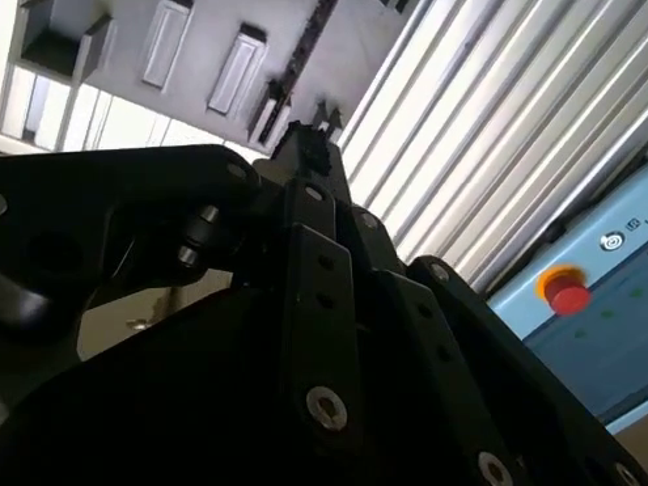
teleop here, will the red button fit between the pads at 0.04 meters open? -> Yep.
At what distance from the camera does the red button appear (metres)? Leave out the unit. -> 0.375
